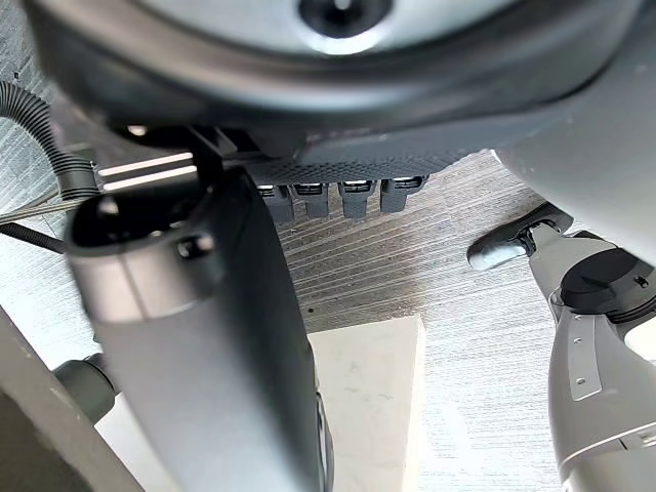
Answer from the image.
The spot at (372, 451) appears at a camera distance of 46.7 centimetres.
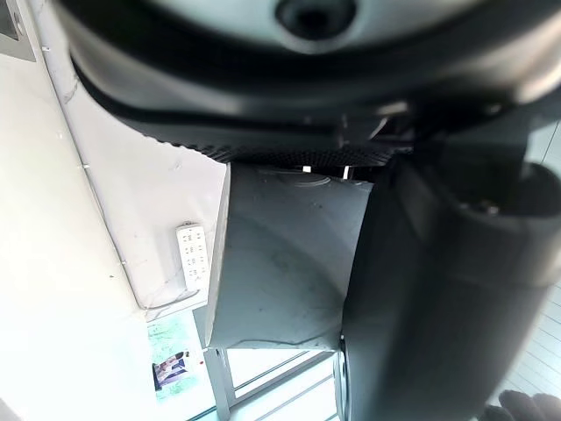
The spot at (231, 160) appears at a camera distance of 8.1 centimetres.
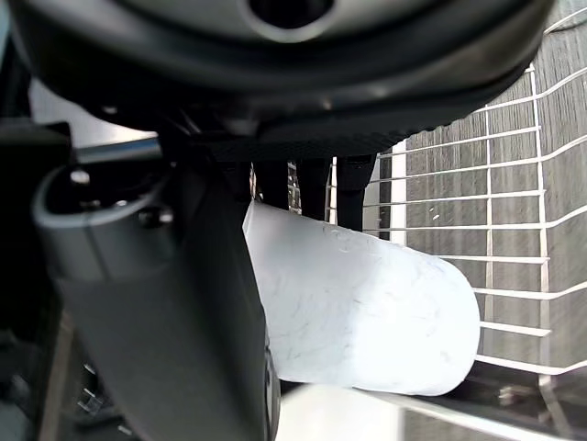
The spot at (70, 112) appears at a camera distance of 4.5 centimetres.
